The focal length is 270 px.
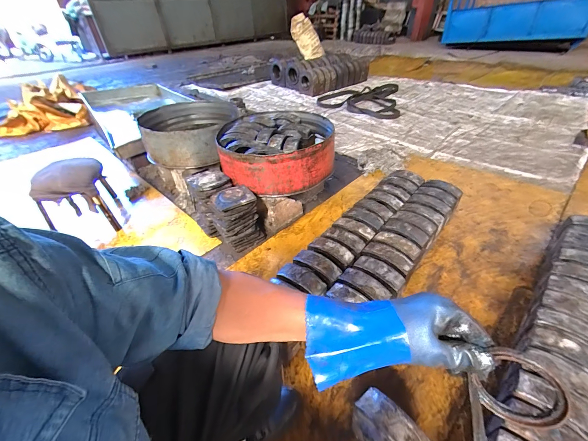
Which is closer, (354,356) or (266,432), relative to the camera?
(354,356)

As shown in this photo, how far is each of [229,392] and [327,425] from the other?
45.6 cm

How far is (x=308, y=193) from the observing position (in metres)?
1.537

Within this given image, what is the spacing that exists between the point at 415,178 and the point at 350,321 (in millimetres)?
1170

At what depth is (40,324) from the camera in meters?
0.214

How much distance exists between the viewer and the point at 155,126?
166.2cm

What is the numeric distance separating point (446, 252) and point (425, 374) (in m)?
0.579

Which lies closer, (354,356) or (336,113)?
(354,356)

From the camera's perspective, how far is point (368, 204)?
1.188 meters

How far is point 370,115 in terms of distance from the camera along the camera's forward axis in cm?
267.2

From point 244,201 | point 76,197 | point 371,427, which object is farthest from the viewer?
point 76,197

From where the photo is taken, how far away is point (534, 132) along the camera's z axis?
2.152 meters

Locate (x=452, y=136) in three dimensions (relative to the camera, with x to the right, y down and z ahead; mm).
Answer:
(1314, -697, 2203)

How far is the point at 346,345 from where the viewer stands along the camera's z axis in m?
0.327

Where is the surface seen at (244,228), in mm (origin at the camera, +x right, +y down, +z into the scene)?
(-226, 35, 1209)

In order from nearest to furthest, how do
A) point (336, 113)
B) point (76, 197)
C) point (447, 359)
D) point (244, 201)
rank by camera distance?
point (447, 359) < point (244, 201) < point (76, 197) < point (336, 113)

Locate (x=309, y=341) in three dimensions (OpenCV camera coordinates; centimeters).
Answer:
(2.0, 15.5, 34.1)

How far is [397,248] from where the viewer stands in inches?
37.84

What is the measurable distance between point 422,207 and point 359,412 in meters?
0.822

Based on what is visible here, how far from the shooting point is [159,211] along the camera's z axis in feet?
5.094

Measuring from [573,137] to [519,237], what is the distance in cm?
146.0

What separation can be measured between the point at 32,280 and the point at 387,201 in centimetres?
117.8

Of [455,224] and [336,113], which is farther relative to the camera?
[336,113]
